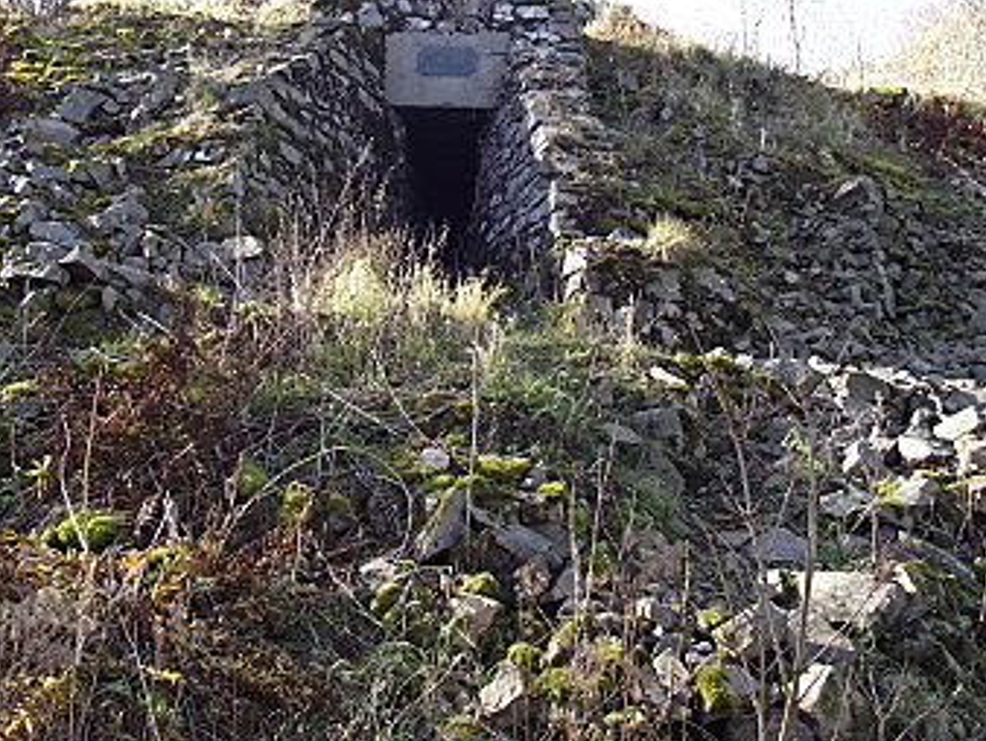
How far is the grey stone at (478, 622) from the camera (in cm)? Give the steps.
Edge pixels: (469, 592), (469, 647)
True size ≈ 17.0 cm
Apparent size = 647 - 592 = 55 px
Focal length ≈ 970 px
Distance = focal length * true size / apparent size = 970 * 17.0 / 55 = 299.8 cm
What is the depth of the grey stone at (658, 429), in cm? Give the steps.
Edge pixels: (634, 422), (682, 422)
True size ≈ 21.3 cm
Apparent size = 682 - 634 = 48 px
Distance = focal length * true size / apparent size = 970 * 21.3 / 48 = 430.4 cm
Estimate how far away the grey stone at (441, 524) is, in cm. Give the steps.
Edge pixels: (444, 490), (439, 557)
True size ≈ 23.3 cm
Apparent size = sqrt((444 - 439)^2 + (557 - 490)^2) = 67 px
Distance = focal length * true size / apparent size = 970 * 23.3 / 67 = 337.3 cm
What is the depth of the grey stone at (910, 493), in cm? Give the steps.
Edge pixels: (880, 499), (940, 486)
True size ≈ 24.8 cm
Apparent size = sqrt((940 - 880)^2 + (499 - 486)^2) = 61 px
Distance = focal length * true size / apparent size = 970 * 24.8 / 61 = 394.4 cm
